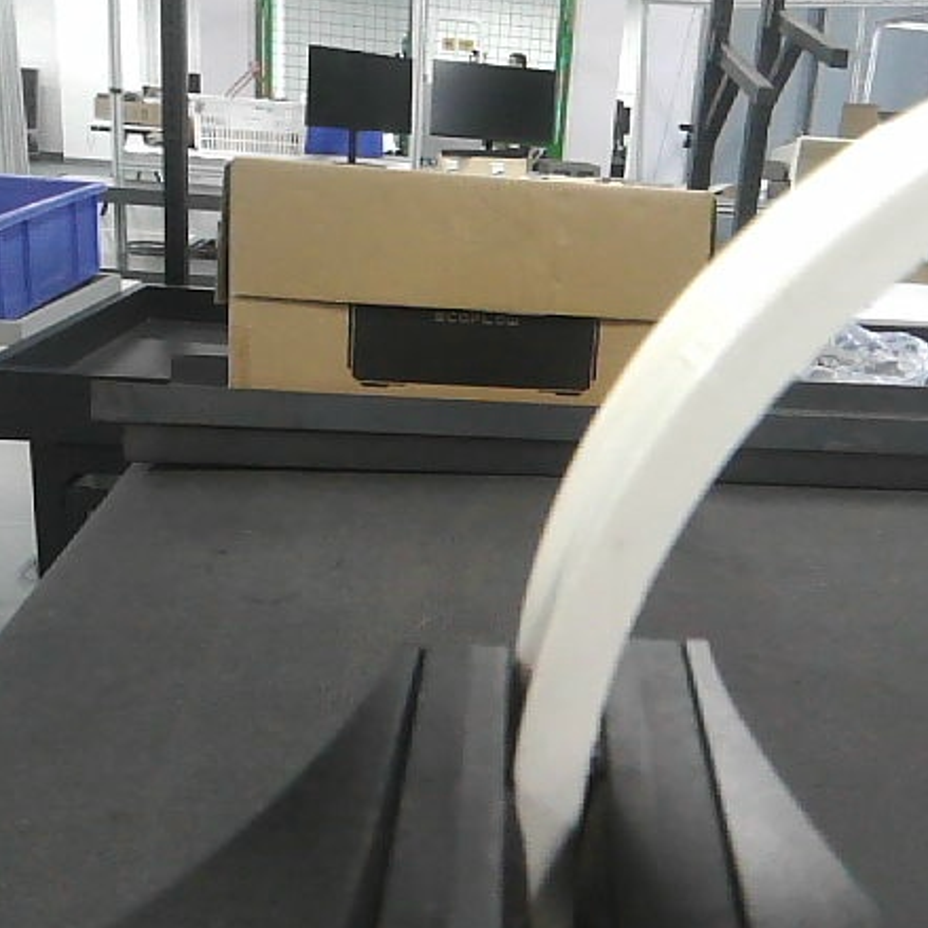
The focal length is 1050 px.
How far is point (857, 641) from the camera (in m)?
0.758
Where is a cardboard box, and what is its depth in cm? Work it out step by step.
Pixel: (375, 280)
Endpoints: (460, 396), (472, 177)
Apparent size = √((472 - 460)² + (396 - 177)²) = 219 px
Actual size ≈ 20.7 cm
Distance from the camera = focal length × actual size / apparent size = 1050 × 20.7 / 219 = 99.2 cm
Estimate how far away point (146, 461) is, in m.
0.978
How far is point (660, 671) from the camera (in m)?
0.099
